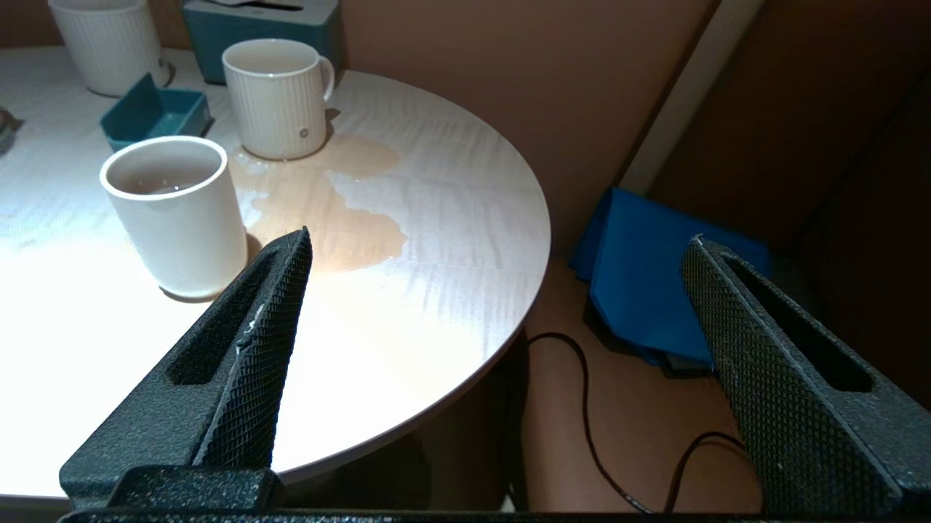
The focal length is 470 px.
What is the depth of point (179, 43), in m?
0.653
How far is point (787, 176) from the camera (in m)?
0.715
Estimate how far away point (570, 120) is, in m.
0.752
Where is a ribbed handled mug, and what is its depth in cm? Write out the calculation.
Position in the image: (276, 98)
Endpoints: (274, 38), (291, 159)
Size in the image = sqrt((291 - 274)**2 + (159 - 38)**2) = 122 px
Actual size ~ 12.6 cm
Depth = focal length * actual size / size in the image = 470 * 12.6 / 122 = 48.5 cm
